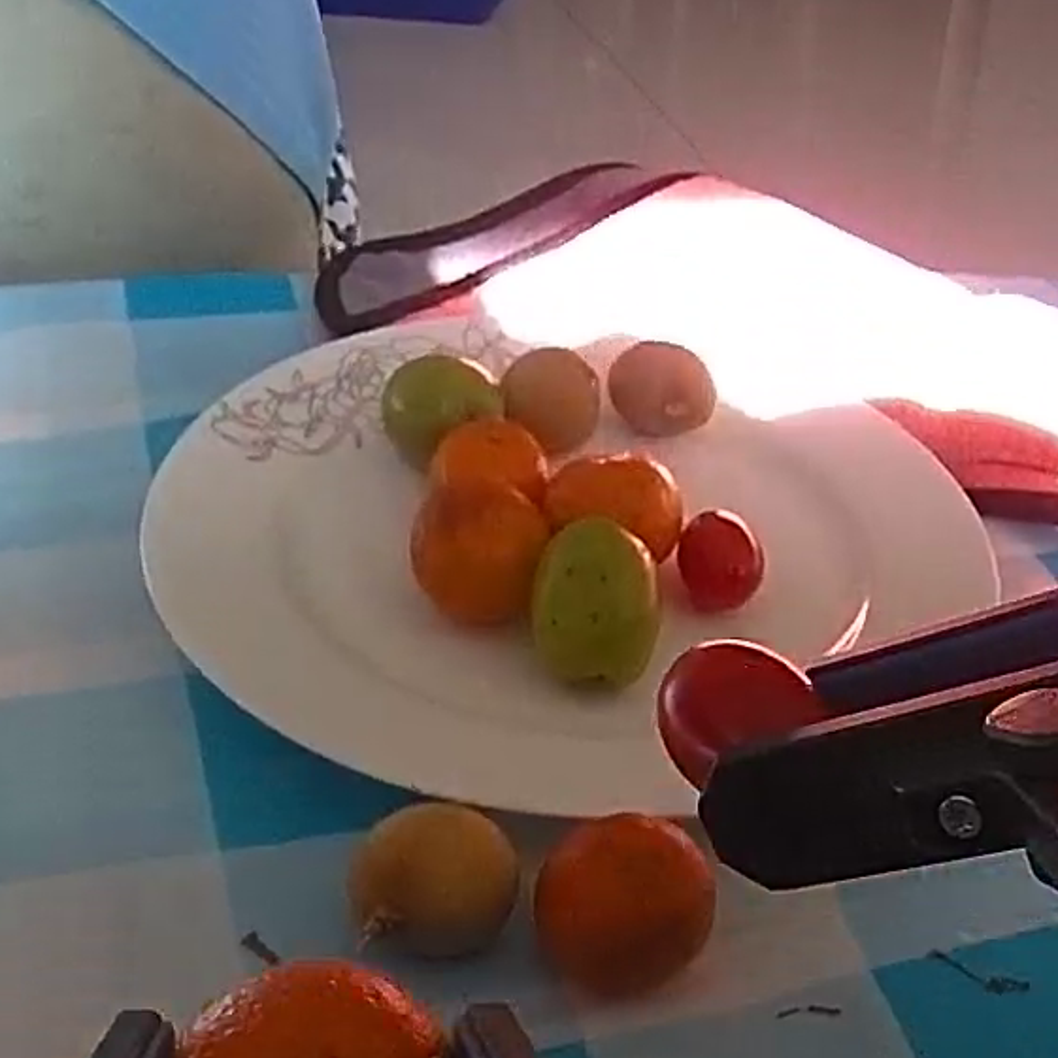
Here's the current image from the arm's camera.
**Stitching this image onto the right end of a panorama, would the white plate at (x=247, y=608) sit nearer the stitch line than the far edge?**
yes

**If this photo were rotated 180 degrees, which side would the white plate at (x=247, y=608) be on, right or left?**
right

